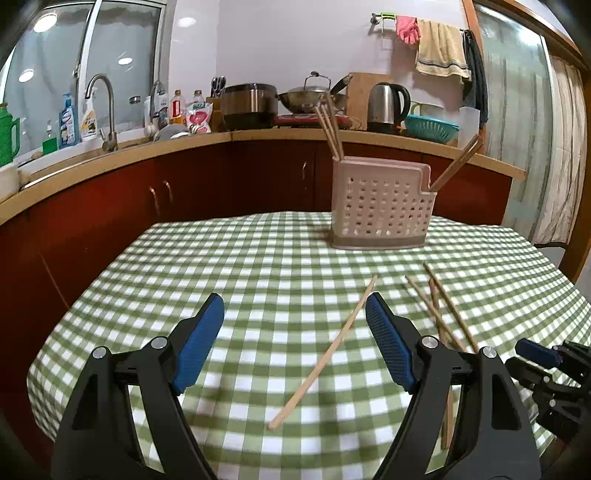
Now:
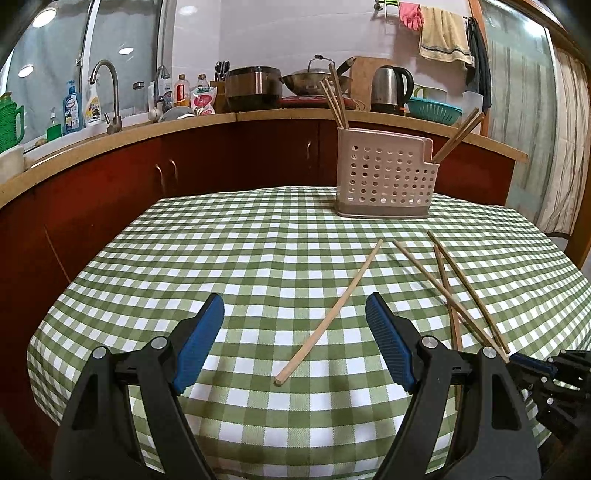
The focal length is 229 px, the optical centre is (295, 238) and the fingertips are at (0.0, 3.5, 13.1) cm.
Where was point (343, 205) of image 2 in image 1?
[337, 237]
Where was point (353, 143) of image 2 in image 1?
[348, 175]
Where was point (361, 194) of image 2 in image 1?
[356, 227]
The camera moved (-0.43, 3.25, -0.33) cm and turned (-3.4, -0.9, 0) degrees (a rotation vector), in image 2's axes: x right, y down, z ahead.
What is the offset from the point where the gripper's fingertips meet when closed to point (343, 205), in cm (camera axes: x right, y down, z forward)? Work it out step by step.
Same point in image 1: (337, 237)
Lens distortion: too large to triangulate
Depth ≈ 37.1 cm
Right of the camera ≈ 7.9 cm
Down from the camera ≈ -5.6 cm
From the fingertips = (right, down, depth) - fingertips = (7.9, -5.6, 37.1) - (0.0, 3.5, 13.1) = (7.9, -9.1, 24.0) cm
If I closed now, would that point be between the fingertips? no
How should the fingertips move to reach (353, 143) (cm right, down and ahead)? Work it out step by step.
Same point in image 1: (348, 175)
Lens distortion: too large to triangulate
Depth ≈ 31.3 cm
Right of the camera ≈ 8.6 cm
Down from the camera ≈ -14.3 cm
From the fingertips = (right, down, depth) - fingertips = (8.6, -14.3, 31.3) - (0.0, 3.5, 13.1) = (8.6, -17.8, 18.2) cm
If I closed now, would that point be between the fingertips? no
